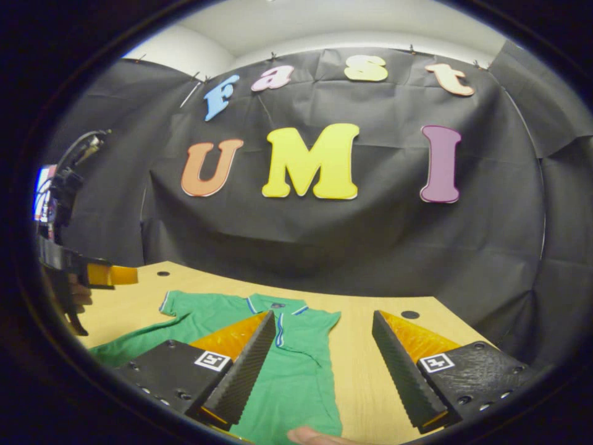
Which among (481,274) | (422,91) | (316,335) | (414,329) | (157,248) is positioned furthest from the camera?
(157,248)

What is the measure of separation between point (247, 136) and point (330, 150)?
38.7cm

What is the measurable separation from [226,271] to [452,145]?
1.03m

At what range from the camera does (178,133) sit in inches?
34.57

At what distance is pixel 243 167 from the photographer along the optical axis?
2.507ft

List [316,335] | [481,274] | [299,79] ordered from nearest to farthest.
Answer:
[316,335]
[481,274]
[299,79]

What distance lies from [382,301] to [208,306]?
0.52 meters

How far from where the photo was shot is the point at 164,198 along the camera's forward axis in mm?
844

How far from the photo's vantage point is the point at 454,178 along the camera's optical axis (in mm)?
482

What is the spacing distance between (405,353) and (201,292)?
61.3 cm

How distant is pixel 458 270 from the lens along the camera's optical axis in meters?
0.48

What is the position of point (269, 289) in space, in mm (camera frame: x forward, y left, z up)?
(639, 100, -257)

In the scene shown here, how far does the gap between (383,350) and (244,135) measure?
91.8cm

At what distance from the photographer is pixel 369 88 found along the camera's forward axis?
59.9cm

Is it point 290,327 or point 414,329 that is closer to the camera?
point 414,329

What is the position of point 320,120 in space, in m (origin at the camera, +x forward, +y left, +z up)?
(0.663, -0.075, 0.446)

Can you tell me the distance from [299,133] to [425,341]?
77.8cm

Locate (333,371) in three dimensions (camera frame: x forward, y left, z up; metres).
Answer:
(0.240, -0.049, -0.288)

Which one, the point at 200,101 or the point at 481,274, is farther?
the point at 200,101

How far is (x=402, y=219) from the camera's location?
566mm

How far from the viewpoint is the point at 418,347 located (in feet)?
0.24

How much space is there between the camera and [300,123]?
27.23 inches

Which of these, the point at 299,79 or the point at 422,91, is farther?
the point at 299,79
